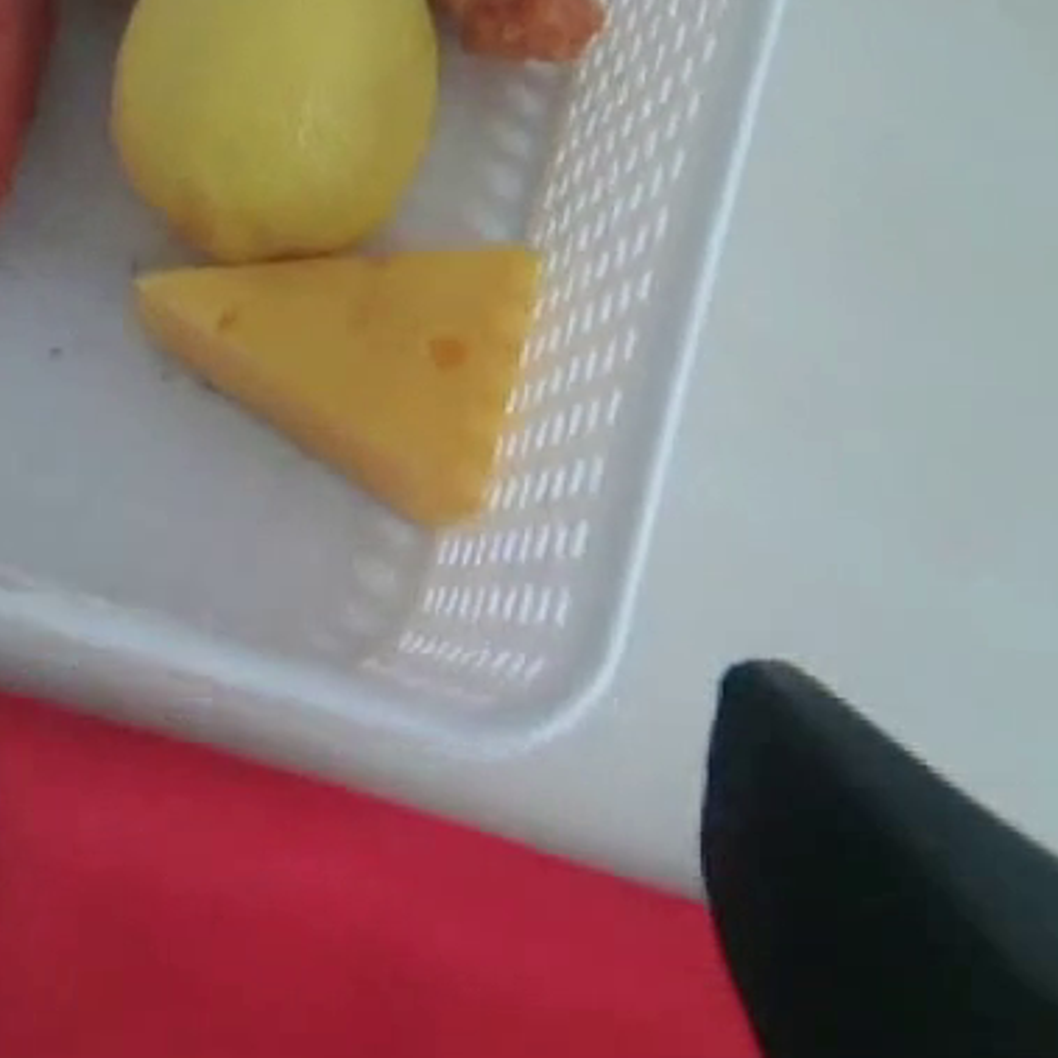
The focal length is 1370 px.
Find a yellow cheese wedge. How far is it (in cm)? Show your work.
Pixel: (381, 361)
Edges: (336, 257), (350, 474)
Span in pixels = √((350 − 336)² + (474 − 257)²) = 217 px
Actual span ≈ 4.0 cm
Depth = focal length × actual span ÷ span in pixels = 1370 × 4.0 ÷ 217 = 25.3 cm
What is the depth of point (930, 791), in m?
0.09
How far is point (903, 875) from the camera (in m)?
0.09
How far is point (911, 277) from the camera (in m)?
0.29
